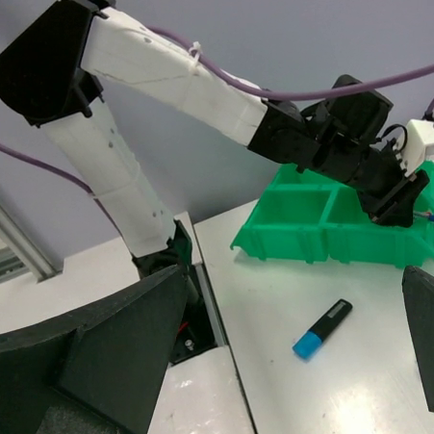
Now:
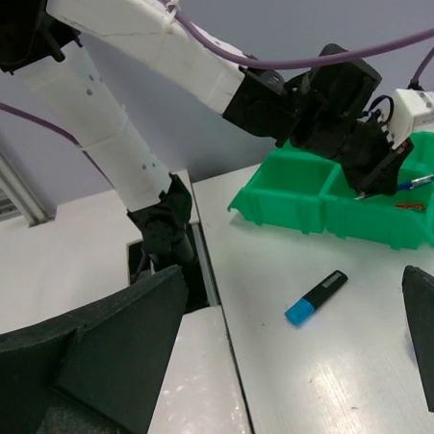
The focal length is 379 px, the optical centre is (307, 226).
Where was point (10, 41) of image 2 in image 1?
moved
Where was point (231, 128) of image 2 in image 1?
[227, 167]
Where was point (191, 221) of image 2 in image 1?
[195, 263]
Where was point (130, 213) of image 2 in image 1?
[135, 258]
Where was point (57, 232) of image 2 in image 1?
[64, 285]
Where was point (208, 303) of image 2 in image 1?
[216, 344]
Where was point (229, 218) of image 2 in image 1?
[233, 257]
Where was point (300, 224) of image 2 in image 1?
[304, 254]
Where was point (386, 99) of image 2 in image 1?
moved
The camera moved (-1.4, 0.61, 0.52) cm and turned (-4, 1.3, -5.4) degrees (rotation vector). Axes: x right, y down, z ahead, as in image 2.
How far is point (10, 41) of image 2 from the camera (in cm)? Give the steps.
Same point in image 1: it moved, so can't triangulate
Depth by eye ≈ 33.8 cm
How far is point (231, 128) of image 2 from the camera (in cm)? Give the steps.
Same point in image 1: (227, 167)
Lens distortion: small
Without the rotation = (227, 167) rotated by (4, -1.3, 5.4) degrees = (224, 131)
Parallax in x = 224 − 231 = -7 px, too small to triangulate
Depth by eye ≈ 80.1 cm
